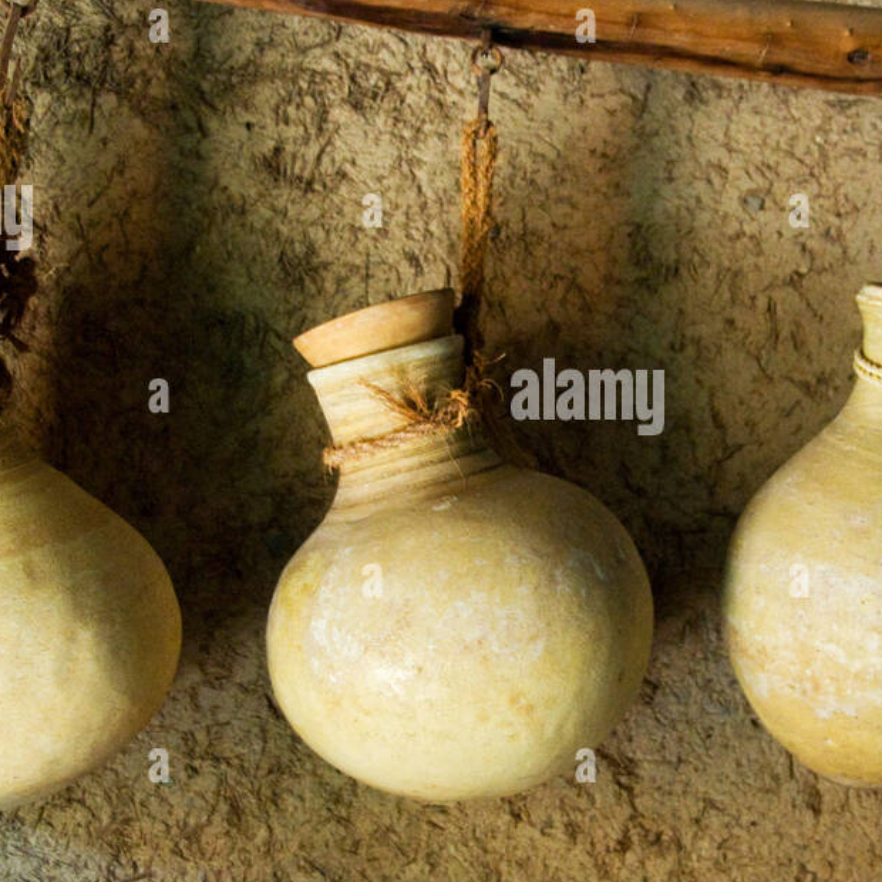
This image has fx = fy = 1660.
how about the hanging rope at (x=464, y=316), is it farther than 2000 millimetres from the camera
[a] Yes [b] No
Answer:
b
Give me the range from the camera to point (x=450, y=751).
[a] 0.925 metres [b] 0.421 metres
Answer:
a
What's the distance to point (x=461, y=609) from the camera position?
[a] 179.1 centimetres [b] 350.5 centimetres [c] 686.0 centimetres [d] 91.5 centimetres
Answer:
d
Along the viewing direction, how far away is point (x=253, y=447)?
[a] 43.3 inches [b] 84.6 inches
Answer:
a
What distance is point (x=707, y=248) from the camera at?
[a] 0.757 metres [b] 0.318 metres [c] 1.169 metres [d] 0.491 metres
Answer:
c
